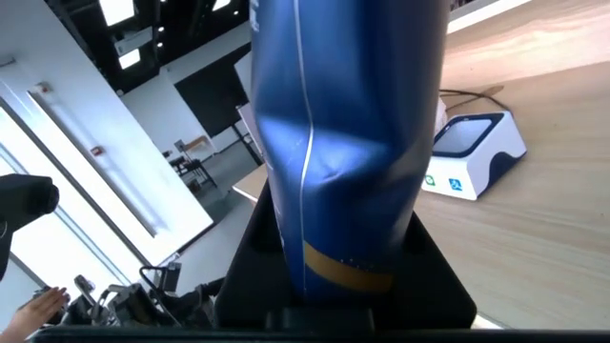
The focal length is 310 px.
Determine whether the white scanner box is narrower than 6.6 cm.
No.
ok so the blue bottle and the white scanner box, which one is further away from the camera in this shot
white scanner box
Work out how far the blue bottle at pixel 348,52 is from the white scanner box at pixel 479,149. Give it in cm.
39.2
